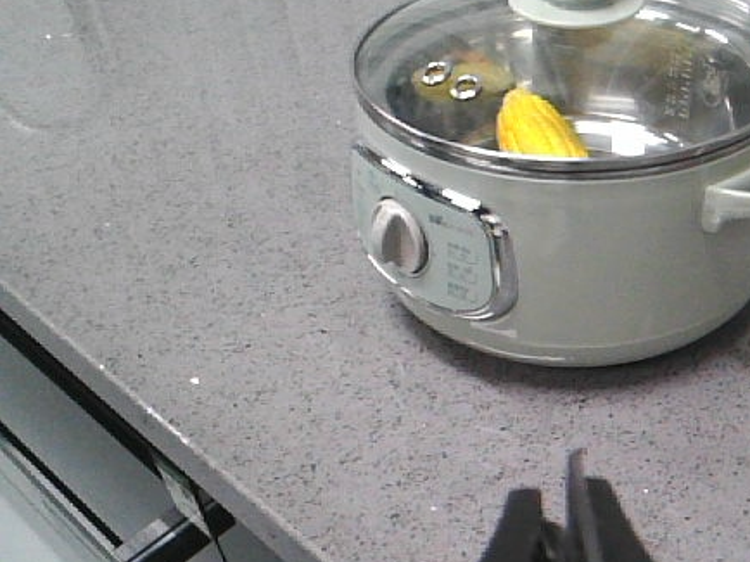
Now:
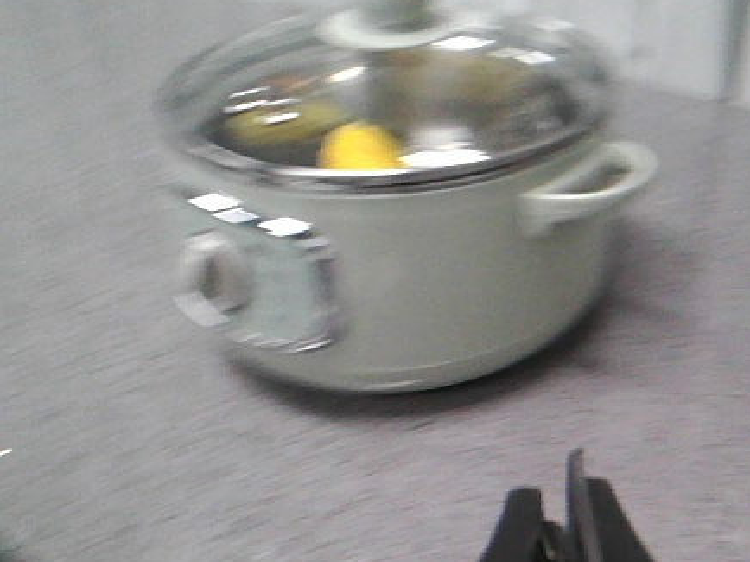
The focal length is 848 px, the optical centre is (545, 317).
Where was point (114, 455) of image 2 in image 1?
[296, 396]
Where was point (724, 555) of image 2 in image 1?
out of view
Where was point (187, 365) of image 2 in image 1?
[360, 315]
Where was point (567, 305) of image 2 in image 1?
[736, 297]
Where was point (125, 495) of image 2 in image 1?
[305, 436]
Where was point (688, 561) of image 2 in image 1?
out of view
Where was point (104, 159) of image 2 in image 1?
[283, 99]
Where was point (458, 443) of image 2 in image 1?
[616, 424]
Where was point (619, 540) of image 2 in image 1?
on the gripper
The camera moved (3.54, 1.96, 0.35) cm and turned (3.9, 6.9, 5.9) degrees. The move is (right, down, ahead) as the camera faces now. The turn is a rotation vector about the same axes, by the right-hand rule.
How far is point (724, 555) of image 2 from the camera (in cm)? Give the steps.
Same point in image 1: out of view, so can't triangulate
Depth by eye ≈ 38.2 cm
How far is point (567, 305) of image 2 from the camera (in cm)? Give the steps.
Same point in image 1: (736, 297)
Lens distortion: small
Corrected for the turn = (736, 297) rotated by (-3.9, -6.9, -5.9) degrees = (631, 341)
Disparity in x = 631 − 567 = 64 px
Pixels from centre = 631 − 545 = 86 px
Depth = (focal length × move right − pixels from centre × move ahead) ÷ disparity = (848 × 3.54 − 86 × 0.35) ÷ 64 = (3001.92 − 30.1) ÷ 64 = 2971.82 ÷ 64 = 46.4 cm
